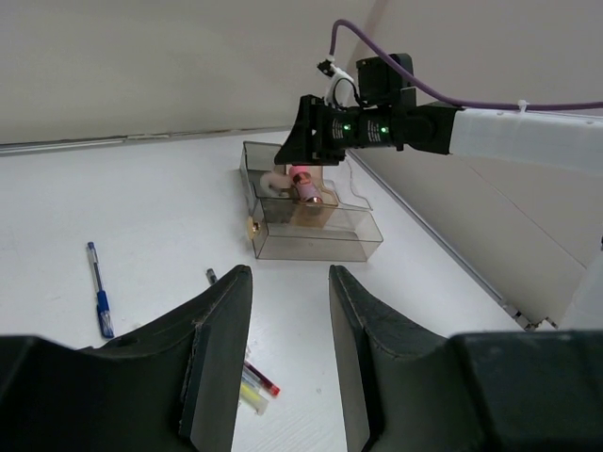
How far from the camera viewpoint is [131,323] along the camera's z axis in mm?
447

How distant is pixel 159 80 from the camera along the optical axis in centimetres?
65.4

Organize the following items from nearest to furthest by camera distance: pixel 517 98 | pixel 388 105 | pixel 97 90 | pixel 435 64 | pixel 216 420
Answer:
pixel 216 420
pixel 388 105
pixel 97 90
pixel 517 98
pixel 435 64

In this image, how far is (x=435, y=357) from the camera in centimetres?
4.0

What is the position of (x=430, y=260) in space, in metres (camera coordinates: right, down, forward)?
(0.264, 0.060, 0.771)

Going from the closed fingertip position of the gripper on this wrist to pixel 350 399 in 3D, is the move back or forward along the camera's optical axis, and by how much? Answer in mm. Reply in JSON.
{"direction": "back", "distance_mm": 63}

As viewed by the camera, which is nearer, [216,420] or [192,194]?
[216,420]

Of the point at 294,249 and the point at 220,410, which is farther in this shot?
the point at 294,249

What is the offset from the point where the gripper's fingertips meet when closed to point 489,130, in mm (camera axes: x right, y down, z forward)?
(215, -130, 264)

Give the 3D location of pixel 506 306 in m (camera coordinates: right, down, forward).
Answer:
(0.430, 0.159, 0.777)

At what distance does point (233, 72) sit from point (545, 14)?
0.572m

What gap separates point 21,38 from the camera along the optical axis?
0.491 meters

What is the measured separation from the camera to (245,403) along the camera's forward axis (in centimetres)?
43.5

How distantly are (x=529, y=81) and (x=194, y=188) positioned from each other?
64.4 centimetres

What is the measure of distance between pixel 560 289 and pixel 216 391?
83.8 cm

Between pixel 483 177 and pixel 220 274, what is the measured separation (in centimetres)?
58.9

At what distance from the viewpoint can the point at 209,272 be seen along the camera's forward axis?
0.539 meters

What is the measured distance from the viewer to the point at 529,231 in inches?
29.23

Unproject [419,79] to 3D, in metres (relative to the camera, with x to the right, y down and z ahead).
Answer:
(0.262, -0.344, 0.830)

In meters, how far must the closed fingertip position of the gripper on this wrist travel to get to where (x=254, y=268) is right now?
0.440

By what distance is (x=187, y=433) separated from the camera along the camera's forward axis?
0.072 metres

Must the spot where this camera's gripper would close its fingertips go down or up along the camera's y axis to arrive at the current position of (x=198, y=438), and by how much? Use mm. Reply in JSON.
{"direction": "down", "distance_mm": 27}

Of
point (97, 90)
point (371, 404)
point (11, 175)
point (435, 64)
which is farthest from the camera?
point (435, 64)

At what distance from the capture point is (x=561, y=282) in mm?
714

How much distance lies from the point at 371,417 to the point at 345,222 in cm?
64.7

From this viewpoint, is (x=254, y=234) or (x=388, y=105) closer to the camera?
(x=388, y=105)

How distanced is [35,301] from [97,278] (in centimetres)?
6.9
